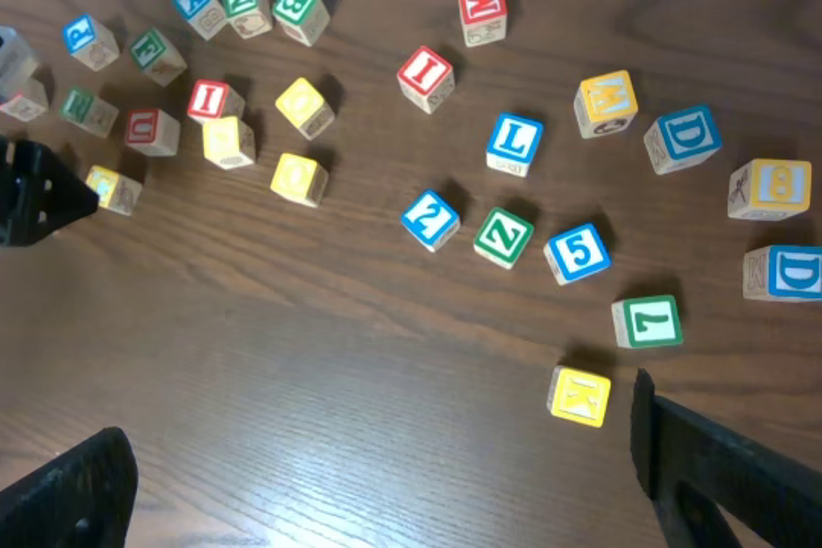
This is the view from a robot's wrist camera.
Operator: Determine whether the yellow cube at x=579, y=388 is narrower than 0.071 m. (yes/no)
Robot: yes
Operator: I'm curious how wide the blue-lettered cube at x=430, y=219 is.
Robot: ~0.034 m
